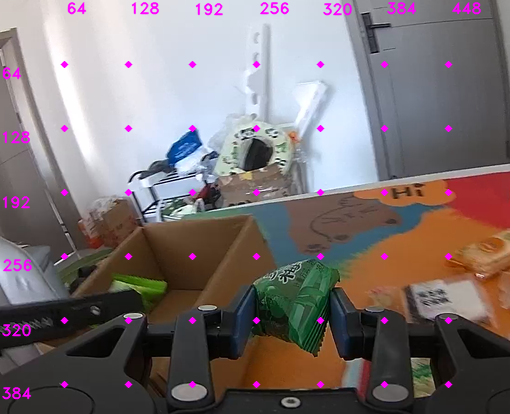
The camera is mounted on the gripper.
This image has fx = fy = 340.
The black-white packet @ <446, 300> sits 0.247 m from the camera.
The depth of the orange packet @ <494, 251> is 0.279 m.
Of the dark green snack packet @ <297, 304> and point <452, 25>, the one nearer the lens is the dark green snack packet @ <297, 304>.
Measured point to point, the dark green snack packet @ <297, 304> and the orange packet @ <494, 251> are 0.271 m apart.
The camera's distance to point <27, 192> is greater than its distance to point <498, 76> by 0.933 m.
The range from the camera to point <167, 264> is 0.415 m.
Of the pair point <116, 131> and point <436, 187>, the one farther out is point <116, 131>.
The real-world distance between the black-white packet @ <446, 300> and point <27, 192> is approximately 2.962 m.
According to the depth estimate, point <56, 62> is 2.238 m from the camera.
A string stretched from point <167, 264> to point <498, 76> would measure 1.943 m.
